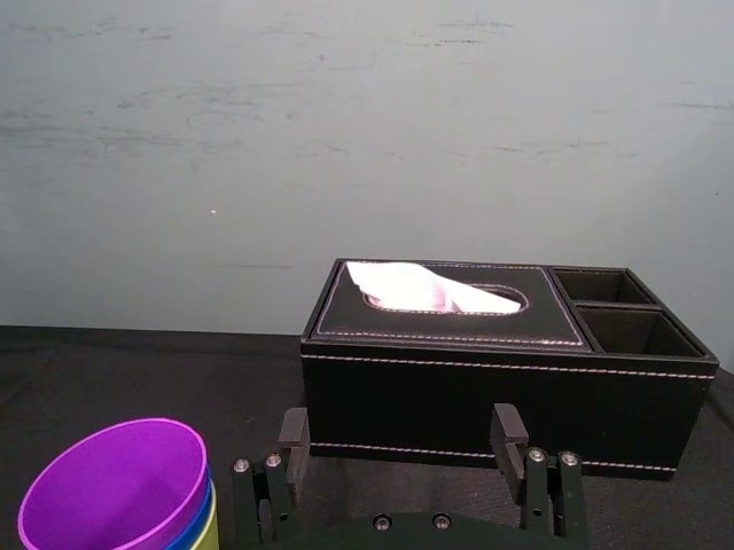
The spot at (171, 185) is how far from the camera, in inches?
26.1
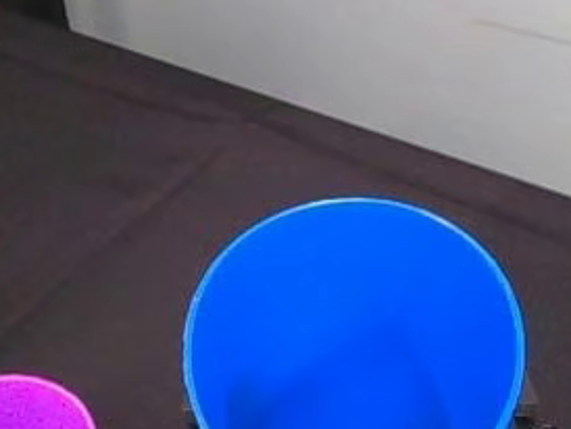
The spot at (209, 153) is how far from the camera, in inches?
18.8
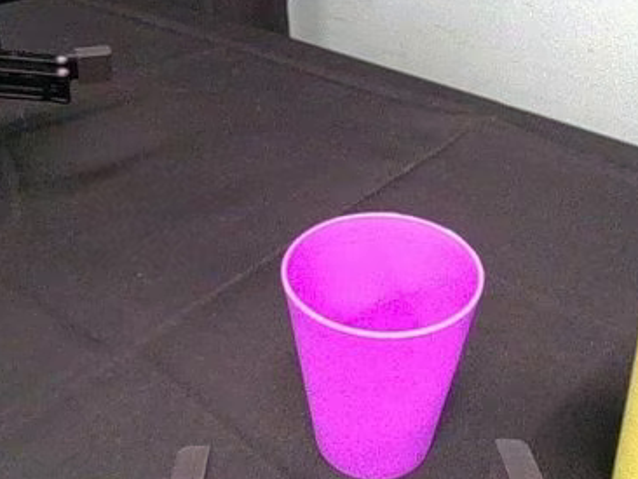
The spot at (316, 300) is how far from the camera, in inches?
9.7
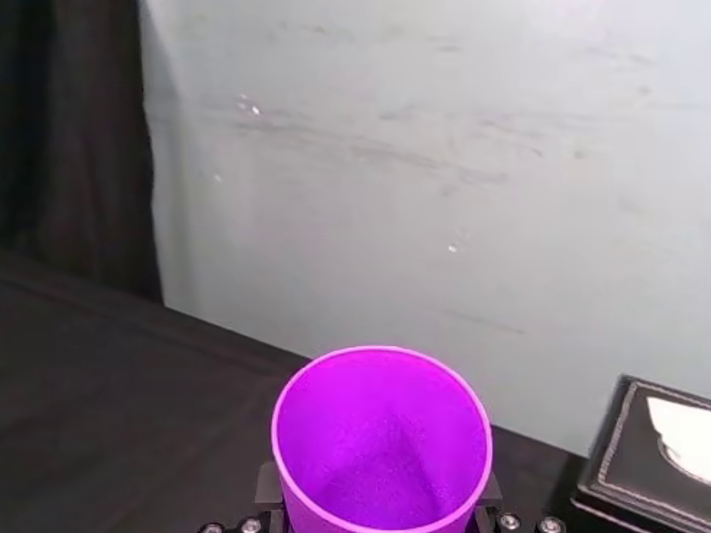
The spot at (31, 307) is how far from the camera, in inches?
24.8
